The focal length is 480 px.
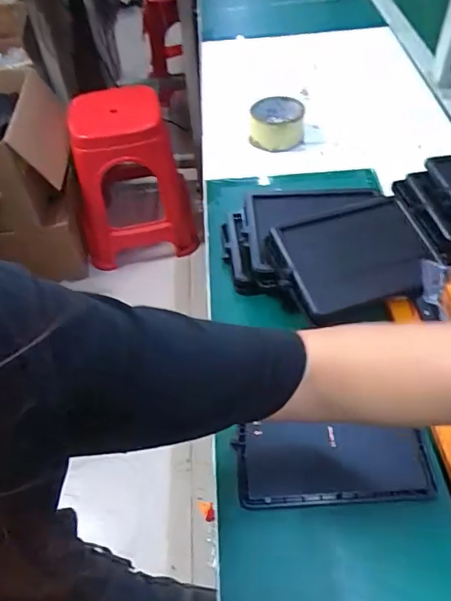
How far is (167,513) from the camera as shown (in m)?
1.129

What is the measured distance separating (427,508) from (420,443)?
0.051 meters

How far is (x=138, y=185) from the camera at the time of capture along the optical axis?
187.7 centimetres

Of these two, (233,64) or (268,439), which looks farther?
(233,64)

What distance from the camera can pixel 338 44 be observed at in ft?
3.257

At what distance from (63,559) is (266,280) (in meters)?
0.373

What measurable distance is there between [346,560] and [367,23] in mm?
1074

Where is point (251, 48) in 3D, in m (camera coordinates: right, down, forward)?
(0.058, -0.554, 1.051)

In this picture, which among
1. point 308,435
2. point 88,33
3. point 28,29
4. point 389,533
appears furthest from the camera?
point 88,33

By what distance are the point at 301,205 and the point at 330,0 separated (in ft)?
2.741

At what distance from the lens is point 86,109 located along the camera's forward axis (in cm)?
151.0

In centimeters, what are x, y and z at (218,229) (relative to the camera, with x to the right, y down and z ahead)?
(-1.0, -9.3, 62.6)

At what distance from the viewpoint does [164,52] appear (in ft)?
7.467

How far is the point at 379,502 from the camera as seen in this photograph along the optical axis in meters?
0.395

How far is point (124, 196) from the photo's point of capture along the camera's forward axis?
1907 mm

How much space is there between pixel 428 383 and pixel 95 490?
3.551ft

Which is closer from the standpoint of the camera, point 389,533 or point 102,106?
point 389,533

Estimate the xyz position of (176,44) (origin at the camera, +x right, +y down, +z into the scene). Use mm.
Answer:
(-223, -1169, 2179)

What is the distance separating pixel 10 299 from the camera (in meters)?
0.225

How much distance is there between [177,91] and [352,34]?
5.198ft

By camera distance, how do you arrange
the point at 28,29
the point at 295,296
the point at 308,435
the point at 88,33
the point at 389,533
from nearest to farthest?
the point at 389,533
the point at 308,435
the point at 295,296
the point at 28,29
the point at 88,33

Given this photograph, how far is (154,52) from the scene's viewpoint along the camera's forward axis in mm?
2356
